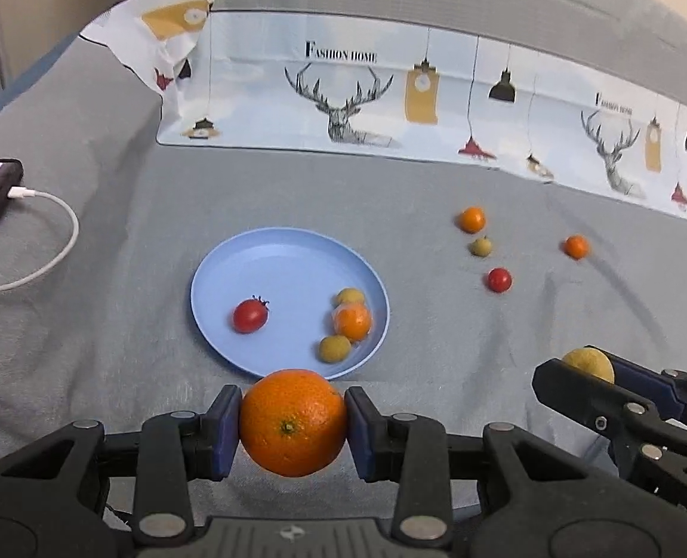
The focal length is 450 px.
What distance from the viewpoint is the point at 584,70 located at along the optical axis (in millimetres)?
743

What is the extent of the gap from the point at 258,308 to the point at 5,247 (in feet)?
0.758

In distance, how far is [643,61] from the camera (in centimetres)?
73.4

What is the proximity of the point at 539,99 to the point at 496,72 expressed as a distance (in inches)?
4.33

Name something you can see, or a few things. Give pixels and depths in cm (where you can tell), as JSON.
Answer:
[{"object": "white charging cable", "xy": [57, 260]}, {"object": "grey bedspread", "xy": [100, 189], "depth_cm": 38.1}, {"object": "green fruit", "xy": [480, 247], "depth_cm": 56.2}, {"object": "blue plate", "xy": [249, 261], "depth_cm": 46.8}, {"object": "printed pillow", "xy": [369, 93], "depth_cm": 74.6}, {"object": "red tomato", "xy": [498, 280], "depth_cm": 52.2}]

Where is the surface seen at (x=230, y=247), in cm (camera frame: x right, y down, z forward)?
(-12.0, -3.4, 45.9)

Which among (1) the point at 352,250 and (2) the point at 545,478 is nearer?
(2) the point at 545,478

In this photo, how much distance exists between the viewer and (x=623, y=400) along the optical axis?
12.8 cm

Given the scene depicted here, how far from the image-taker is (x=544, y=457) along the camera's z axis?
83 millimetres

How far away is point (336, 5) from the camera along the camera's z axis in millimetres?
646

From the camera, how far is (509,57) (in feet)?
2.371

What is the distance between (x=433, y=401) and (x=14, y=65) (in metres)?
1.127

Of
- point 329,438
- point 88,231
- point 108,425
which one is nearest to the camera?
point 329,438

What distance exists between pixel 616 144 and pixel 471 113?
374 mm

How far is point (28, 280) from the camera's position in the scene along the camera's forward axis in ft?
0.739

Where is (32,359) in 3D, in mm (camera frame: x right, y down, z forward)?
(-216, 56, 252)

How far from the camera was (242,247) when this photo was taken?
18.53 inches

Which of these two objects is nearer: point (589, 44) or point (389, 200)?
point (389, 200)
